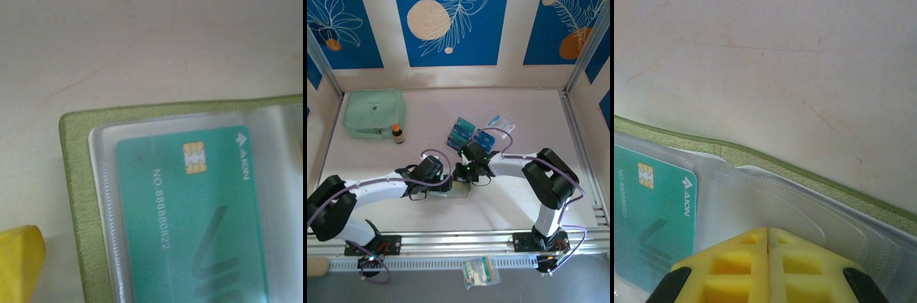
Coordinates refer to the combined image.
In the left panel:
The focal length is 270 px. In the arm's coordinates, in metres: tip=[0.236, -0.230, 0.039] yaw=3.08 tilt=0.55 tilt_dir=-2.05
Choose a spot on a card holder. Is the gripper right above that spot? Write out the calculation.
Card holder: pixel (75, 180)
Where the gripper would land: (176, 238)
Offset right in the picture ≈ -0.034 m
Offset up in the picture ≈ 0.021 m
Picture right, in the arm's axes = (cos(yaw), sin(yaw)) = (cos(3.08), sin(3.08)) = (-0.998, 0.062)
Picture up, in the arm's axes = (-sin(yaw), cos(yaw)) = (-0.062, -0.998)
Move = offset right × picture right + offset up × picture up = -0.034 × (-0.998, 0.062) + 0.021 × (-0.062, -0.998) = (0.033, -0.023) m
Goal = tip + move = (0.236, -0.230) + (0.033, -0.023) = (0.269, -0.253) m
Distance to move = √(0.033² + (-0.023)²) = 0.040 m
Lined up (within 0.02 m)? 0.040 ≥ 0.02, so no
